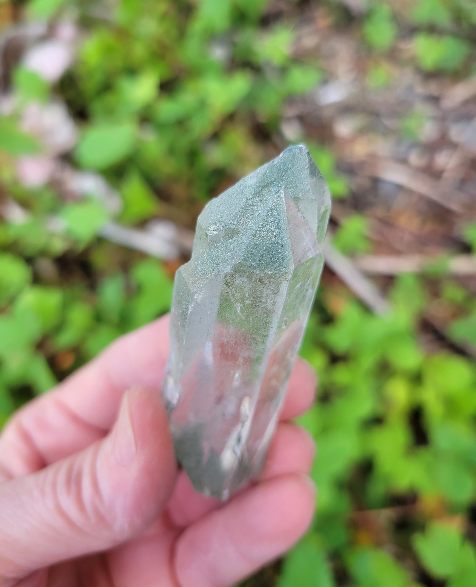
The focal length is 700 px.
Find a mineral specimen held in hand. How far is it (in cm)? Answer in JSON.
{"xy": [243, 318], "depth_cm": 14.8}
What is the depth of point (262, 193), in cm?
14.3
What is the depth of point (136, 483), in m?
0.157
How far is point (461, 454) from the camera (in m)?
0.210
